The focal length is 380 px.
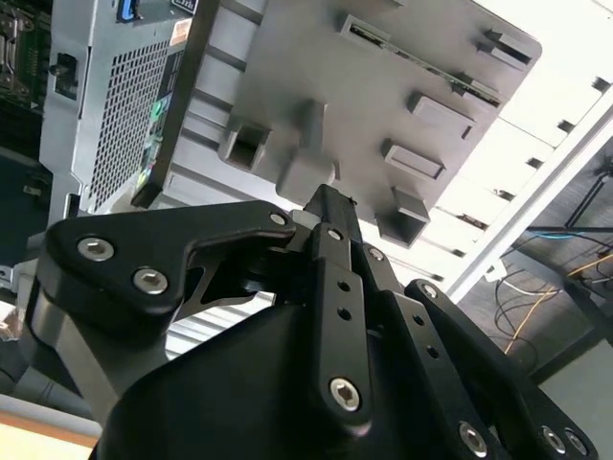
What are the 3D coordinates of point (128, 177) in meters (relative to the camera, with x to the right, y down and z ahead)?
(-0.141, -0.039, 0.302)

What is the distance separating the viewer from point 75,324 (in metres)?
0.071

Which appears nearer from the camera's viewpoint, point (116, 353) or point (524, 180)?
point (116, 353)

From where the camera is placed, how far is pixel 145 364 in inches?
2.77

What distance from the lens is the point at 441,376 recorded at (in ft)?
0.259

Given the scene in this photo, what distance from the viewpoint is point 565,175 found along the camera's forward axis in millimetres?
366

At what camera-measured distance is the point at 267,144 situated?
1.166 feet

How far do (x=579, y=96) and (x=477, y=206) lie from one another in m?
0.128

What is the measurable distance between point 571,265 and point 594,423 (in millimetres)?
647

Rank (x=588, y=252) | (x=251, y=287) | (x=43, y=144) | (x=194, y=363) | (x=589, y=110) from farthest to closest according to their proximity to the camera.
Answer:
(x=588, y=252) → (x=589, y=110) → (x=43, y=144) → (x=251, y=287) → (x=194, y=363)

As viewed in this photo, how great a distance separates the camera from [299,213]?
0.143 meters

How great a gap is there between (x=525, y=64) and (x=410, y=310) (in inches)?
10.97

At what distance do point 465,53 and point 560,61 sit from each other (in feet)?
0.278

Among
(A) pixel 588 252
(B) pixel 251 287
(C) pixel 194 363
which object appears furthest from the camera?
(A) pixel 588 252

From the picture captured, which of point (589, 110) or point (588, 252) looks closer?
point (589, 110)

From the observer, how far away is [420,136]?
344mm

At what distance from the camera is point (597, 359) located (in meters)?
1.541

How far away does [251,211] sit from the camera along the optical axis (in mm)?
115

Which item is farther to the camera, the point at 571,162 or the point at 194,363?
the point at 571,162

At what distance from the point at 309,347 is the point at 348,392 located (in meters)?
0.011

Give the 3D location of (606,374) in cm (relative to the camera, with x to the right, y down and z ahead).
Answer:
(119.6, 58.3, 148.8)

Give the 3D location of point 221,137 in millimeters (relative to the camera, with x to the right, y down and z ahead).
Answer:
(-79, -85, 361)

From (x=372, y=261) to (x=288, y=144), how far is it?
9.78 inches
